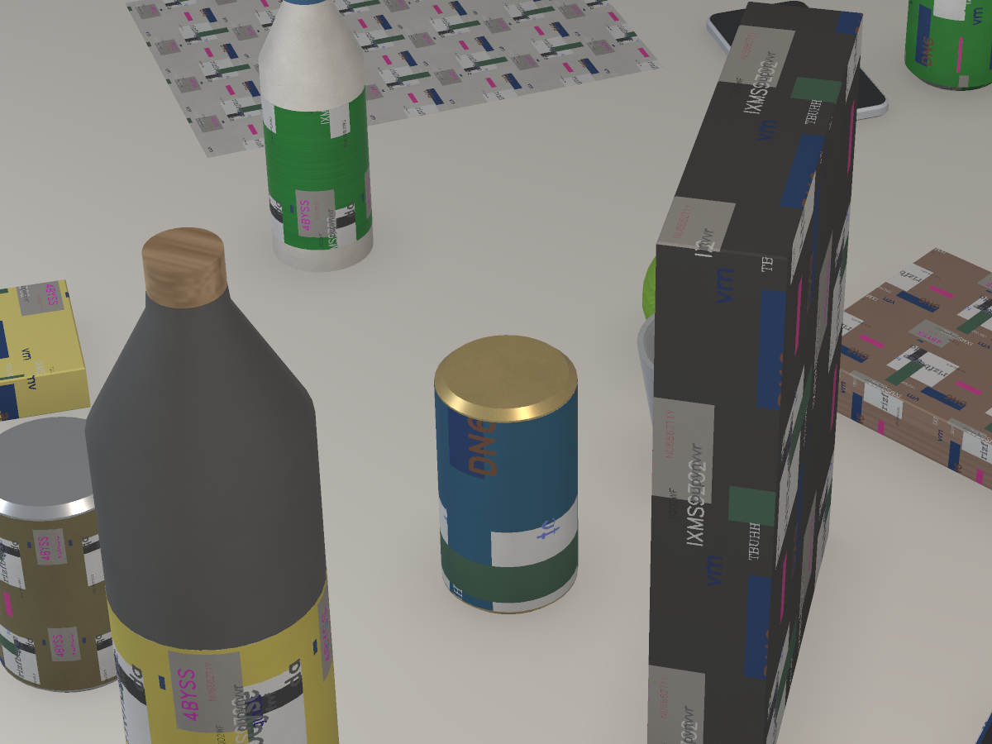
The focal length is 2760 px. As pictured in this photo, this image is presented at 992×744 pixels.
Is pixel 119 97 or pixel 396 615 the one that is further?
pixel 119 97

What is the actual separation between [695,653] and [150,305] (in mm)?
294

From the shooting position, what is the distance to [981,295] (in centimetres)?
147.3

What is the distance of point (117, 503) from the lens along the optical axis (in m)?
1.035

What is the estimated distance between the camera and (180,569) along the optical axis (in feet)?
3.412

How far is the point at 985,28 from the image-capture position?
167.5cm

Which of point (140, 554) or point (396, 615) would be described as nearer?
point (140, 554)

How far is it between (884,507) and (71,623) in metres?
0.409

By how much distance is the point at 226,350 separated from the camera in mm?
1016

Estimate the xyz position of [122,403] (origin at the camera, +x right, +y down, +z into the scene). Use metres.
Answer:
(-0.139, 0.012, 1.025)

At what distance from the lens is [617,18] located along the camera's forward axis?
178.9cm

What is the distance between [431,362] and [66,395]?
19.5 cm

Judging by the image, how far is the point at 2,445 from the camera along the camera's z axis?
1246mm

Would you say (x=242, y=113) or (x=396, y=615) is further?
(x=242, y=113)

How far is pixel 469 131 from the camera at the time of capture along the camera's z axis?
1677mm

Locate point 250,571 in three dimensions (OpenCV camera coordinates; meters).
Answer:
(-0.093, 0.076, 1.046)

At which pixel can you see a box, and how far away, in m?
(750,376), 1.069 m

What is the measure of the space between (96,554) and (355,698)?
0.453ft
